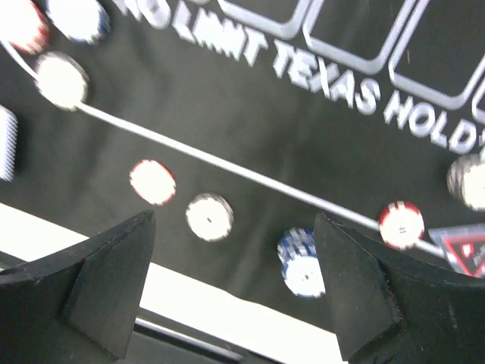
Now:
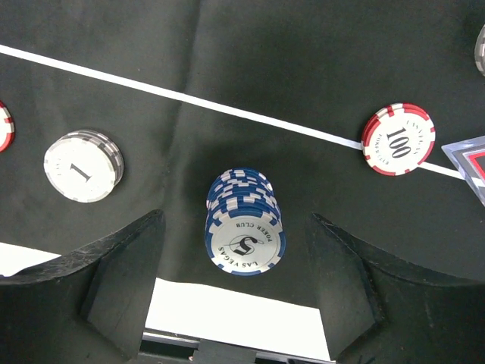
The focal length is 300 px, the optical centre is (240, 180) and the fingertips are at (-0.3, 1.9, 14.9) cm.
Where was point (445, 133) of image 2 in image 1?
[429, 224]
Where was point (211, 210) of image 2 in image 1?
[287, 251]
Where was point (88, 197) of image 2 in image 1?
[210, 237]
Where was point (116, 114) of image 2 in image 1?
[233, 189]
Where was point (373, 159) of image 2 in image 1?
[385, 235]
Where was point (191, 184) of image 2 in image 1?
[269, 233]
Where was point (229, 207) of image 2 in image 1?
[301, 250]
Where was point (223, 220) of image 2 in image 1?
[297, 258]
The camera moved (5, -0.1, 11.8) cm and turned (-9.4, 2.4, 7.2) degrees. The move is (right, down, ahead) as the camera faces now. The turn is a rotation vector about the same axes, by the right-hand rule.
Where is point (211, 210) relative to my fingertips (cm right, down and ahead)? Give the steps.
Same point in image 1: (287, 251)
Lens distortion: small
Corrected for the turn = (287, 251) rotated by (9.4, -2.4, -7.2) degrees = (279, 195)
Parallax in x = 279 - 211 = 68 px
Pixels from centre = 279 - 240 = 39 px
Depth = (focal length * move right - pixels from centre * move ahead) / parallax = (300 * 5 - 39 * 11.8) / 68 = (1500 - 460.2) / 68 = 1039.8 / 68 = 15.3 cm
Right of the camera = (x - centre x) * depth / focal length = (211 - 240) * 15.3 / 300 = -1.5 cm
Down from the camera = (y - centre y) * depth / focal length = (210 - 180) * 15.3 / 300 = 1.5 cm
Offset = (right, down, depth) - fingertips = (-1.5, 1.5, 15.3) - (-0.3, 1.9, 14.9) = (-1.2, -0.4, 0.4) cm
Between the fingers? maybe
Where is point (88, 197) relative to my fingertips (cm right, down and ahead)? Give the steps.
Same point in image 1: (210, 237)
Lens distortion: small
Corrected for the turn = (210, 237) rotated by (9.4, -2.4, -7.2) degrees = (202, 191)
Parallax in x = 202 - 88 = 114 px
Pixels from centre = 202 - 240 = -38 px
Depth = (focal length * move right - pixels from centre * move ahead) / parallax = (300 * 5 - (-38) * 11.8) / 114 = (1500 - (-448.4)) / 114 = 1948.4 / 114 = 17.1 cm
Right of the camera = (x - centre x) * depth / focal length = (88 - 240) * 17.1 / 300 = -8.7 cm
Down from the camera = (y - centre y) * depth / focal length = (197 - 180) * 17.1 / 300 = 1.0 cm
Offset = (right, down, depth) - fingertips = (-8.7, 1.0, 17.1) - (-0.3, 1.9, 14.9) = (-8.4, -0.9, 2.2) cm
Between the fingers? no
